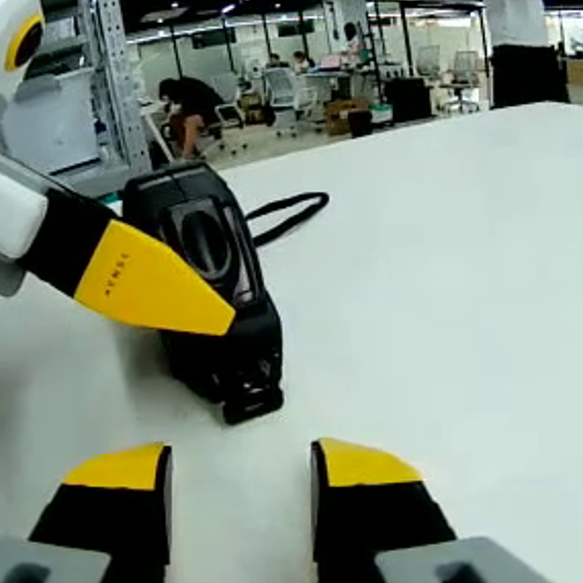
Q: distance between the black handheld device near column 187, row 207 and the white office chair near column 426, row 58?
In the real scene, the black handheld device near column 187, row 207 and the white office chair near column 426, row 58 are separated by 6.064 m, point to point.
